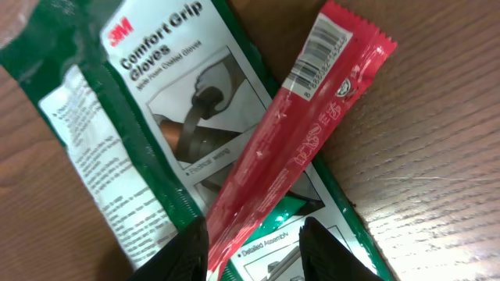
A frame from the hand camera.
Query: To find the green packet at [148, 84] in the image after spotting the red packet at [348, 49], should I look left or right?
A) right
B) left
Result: B
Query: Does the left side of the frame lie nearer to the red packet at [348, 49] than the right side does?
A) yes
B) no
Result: B
